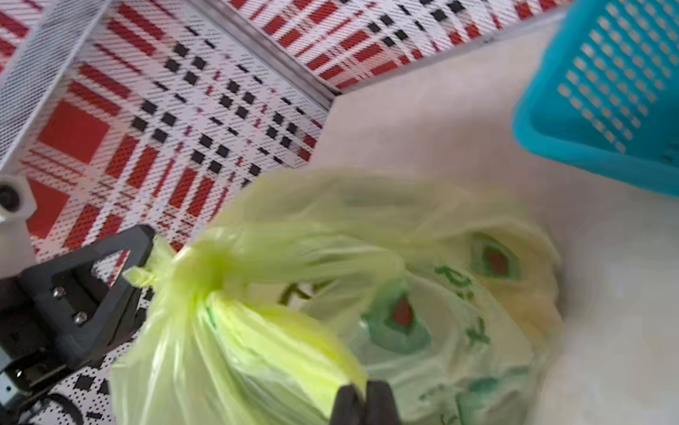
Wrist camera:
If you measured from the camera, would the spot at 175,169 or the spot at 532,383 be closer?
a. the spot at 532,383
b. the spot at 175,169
a
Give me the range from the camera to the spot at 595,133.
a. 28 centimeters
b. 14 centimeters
a
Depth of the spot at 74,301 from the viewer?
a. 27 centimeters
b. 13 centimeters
a
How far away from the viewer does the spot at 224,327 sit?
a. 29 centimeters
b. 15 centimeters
b
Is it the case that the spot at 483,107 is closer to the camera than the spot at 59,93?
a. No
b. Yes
b
